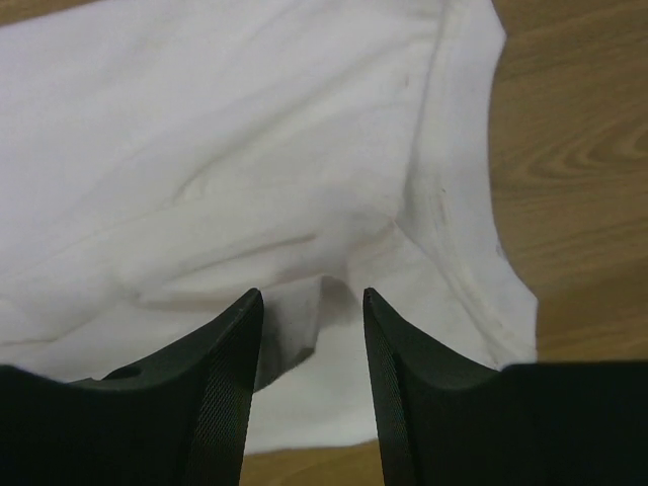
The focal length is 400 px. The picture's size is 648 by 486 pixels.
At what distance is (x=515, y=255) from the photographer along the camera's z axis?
7.76 inches

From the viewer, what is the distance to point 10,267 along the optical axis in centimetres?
19.3

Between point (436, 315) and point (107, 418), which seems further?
point (436, 315)

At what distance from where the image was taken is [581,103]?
18.1cm

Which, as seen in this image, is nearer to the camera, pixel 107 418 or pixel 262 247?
pixel 107 418

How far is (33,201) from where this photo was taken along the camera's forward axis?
18.9 cm

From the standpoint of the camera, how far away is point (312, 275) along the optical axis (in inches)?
7.72

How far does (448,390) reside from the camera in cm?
4.5

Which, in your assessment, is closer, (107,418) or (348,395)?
(107,418)

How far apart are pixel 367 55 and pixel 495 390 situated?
16.5cm

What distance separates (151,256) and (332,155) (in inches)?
3.98

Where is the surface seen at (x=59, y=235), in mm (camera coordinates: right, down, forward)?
(-130, -5, 191)

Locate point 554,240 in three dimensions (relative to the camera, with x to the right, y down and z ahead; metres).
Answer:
(0.113, -0.002, 0.195)

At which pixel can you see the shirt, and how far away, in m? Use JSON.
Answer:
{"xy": [254, 133], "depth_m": 0.184}

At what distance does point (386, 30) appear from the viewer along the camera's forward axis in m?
0.171

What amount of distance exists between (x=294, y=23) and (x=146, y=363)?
0.150 meters

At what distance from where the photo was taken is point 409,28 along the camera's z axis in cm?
17.1

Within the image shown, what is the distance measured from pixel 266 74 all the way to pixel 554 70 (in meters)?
0.130
